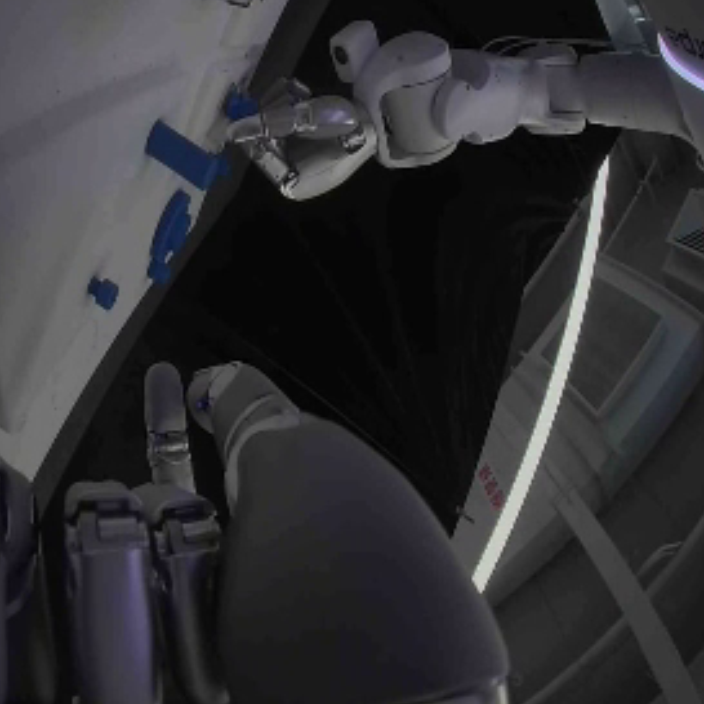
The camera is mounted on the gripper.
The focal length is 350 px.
[INFO] the spot at (x=449, y=444) vs the spot at (x=411, y=248) farther: The spot at (x=449, y=444).
[INFO] deeper of the spot at (x=1, y=413) and the spot at (x=145, y=251): The spot at (x=145, y=251).
[INFO] farther item, the spot at (x=308, y=73) vs the spot at (x=130, y=179): The spot at (x=308, y=73).
